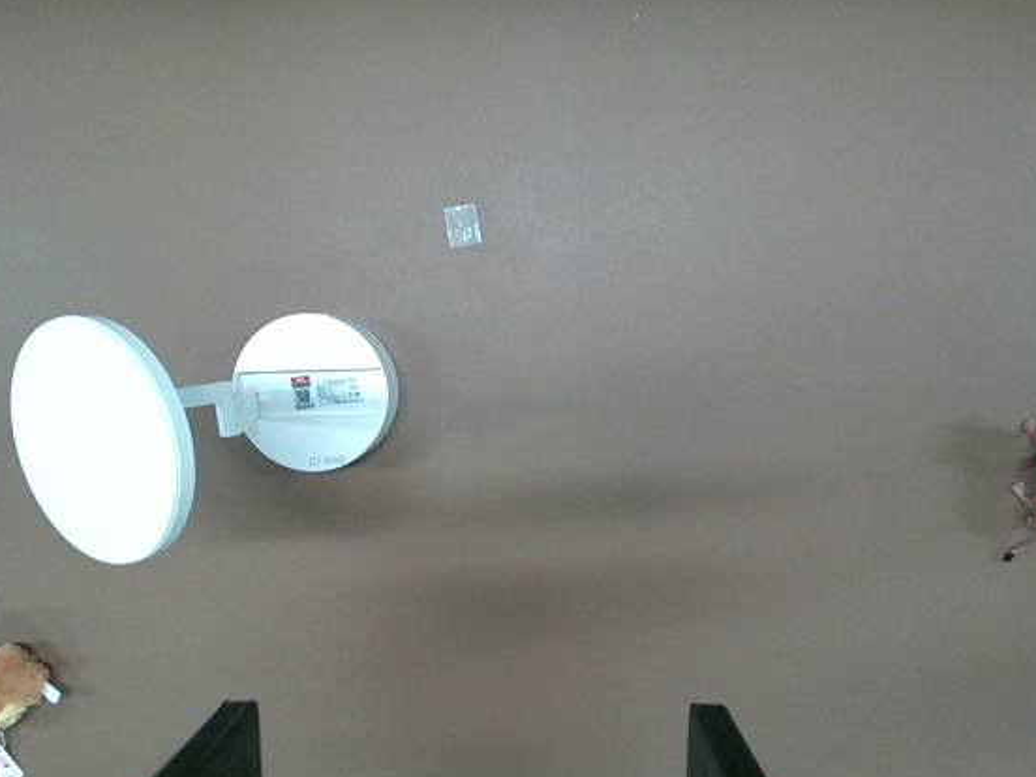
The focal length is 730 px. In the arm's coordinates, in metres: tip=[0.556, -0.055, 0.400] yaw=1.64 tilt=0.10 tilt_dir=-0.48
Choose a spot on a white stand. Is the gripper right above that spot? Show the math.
White stand: at (310, 393)
Where the gripper would land: (535, 436)
Error right in the image ≈ -0.167 m
Error up in the image ≈ 0.039 m
Image right, in the arm's axes = (cos(yaw), sin(yaw)) = (cos(1.64), sin(1.64)) = (-0.069, 0.998)
Image up, in the arm's axes = (-sin(yaw), cos(yaw)) = (-0.998, -0.069)
Move = error right * image right + error up * image up = -0.167 * (-0.069, 0.998) + 0.039 * (-0.998, -0.069) = (-0.027, -0.169) m
New position = tip + move = (0.556, -0.055) + (-0.027, -0.169) = (0.529, -0.224) m
Distance to move = sqrt((-0.027)^2 + (-0.169)^2) = 0.171 m
Lined up (within 0.02 m)? 0.171 >= 0.02, so no
